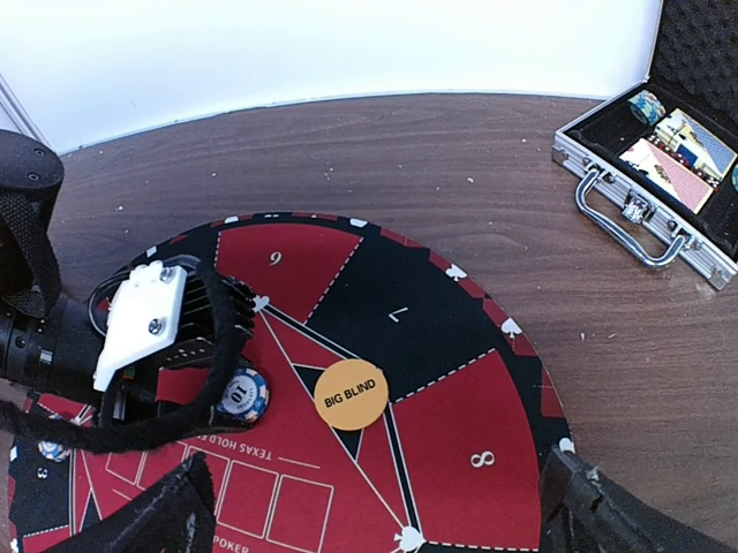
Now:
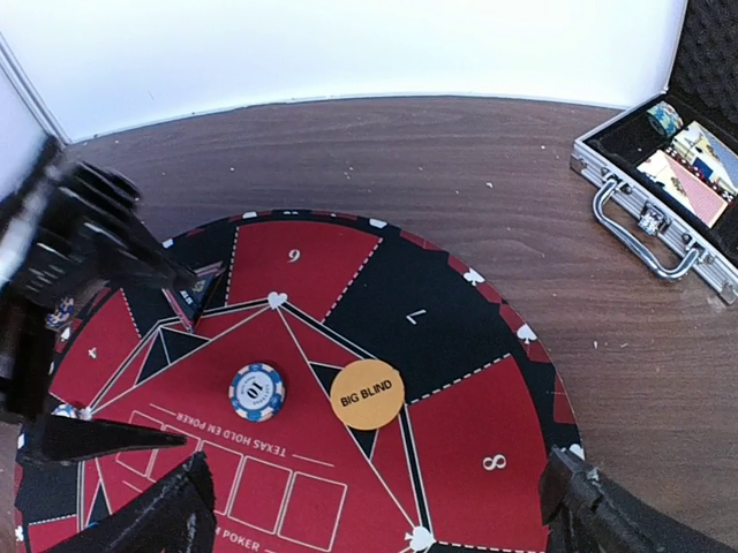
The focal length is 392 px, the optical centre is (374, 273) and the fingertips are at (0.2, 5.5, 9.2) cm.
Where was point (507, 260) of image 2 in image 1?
[490, 255]
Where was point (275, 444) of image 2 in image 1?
[260, 447]
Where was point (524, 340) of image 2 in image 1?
[508, 334]
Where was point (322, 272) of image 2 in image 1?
[303, 273]
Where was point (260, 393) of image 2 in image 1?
[244, 397]
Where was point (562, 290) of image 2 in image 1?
[546, 283]
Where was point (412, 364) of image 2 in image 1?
[395, 363]
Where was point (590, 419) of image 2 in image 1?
[580, 412]
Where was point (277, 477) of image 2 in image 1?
[263, 481]
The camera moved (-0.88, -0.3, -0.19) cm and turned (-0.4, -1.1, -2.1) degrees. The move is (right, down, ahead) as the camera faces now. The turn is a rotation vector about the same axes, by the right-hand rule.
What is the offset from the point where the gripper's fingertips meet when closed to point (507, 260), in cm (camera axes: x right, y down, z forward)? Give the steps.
In image 1: (490, 255)
Lens distortion: small
Corrected for the turn = (490, 255) rotated by (0.4, 1.1, 2.1) degrees = (499, 257)
Disparity in x = 499 - 507 = -8 px, too small to triangulate
Depth: about 29.6 cm
Right of the camera: about 10.5 cm
Down from the camera: about -1.0 cm
From the fingertips = (right, down, depth) - fingertips = (10.5, -1.0, 29.6) - (0.2, 5.5, 9.2) = (10.3, -6.5, 20.4) cm
If I closed now, would that point be between the fingertips? no
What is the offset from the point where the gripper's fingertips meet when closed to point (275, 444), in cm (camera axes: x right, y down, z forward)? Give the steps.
In image 1: (260, 447)
Lens distortion: too large to triangulate
Depth: about 23.8 cm
Right of the camera: about -6.6 cm
Down from the camera: about 11.4 cm
From the fingertips = (right, down, depth) - fingertips = (-6.6, 11.4, 23.8) - (0.2, 5.5, 9.2) = (-6.8, 5.9, 14.6) cm
If I closed now, would that point be between the fingertips? no
